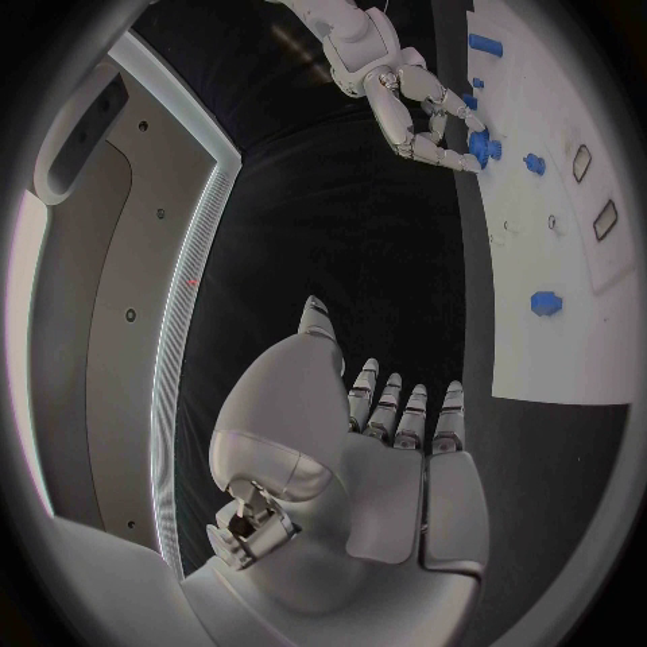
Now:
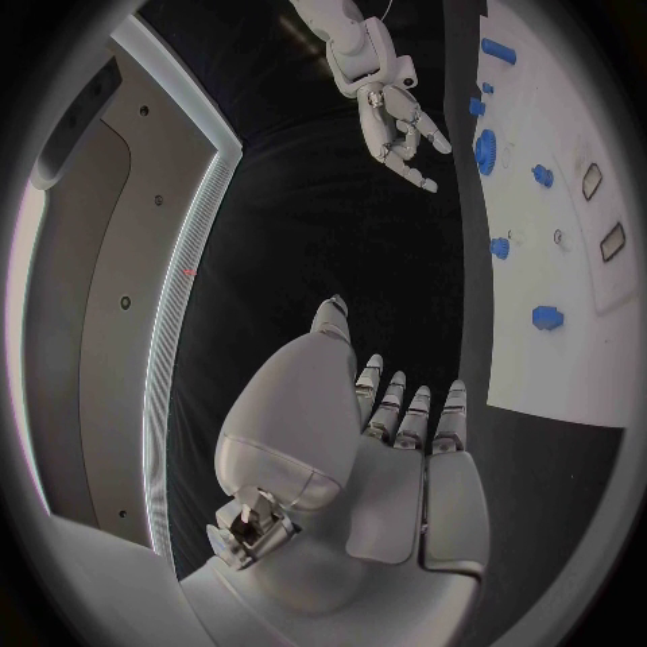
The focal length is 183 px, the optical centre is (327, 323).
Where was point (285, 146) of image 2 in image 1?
[283, 154]
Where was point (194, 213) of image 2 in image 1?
[196, 225]
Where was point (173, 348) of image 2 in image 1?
[178, 359]
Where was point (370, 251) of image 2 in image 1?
[370, 253]
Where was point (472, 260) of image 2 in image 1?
[471, 254]
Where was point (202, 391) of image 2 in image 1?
[209, 400]
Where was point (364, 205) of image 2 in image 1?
[363, 208]
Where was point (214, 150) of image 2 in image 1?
[214, 162]
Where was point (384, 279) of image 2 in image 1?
[386, 280]
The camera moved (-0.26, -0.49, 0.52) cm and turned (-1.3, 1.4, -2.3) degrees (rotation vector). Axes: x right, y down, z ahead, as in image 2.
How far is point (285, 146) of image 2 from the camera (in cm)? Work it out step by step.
In image 1: (283, 154)
Lens distortion: too large to triangulate
Estimated depth: about 111.7 cm
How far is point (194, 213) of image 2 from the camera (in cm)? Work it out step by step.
In image 1: (196, 225)
Lens distortion: too large to triangulate
Estimated depth: about 115.2 cm
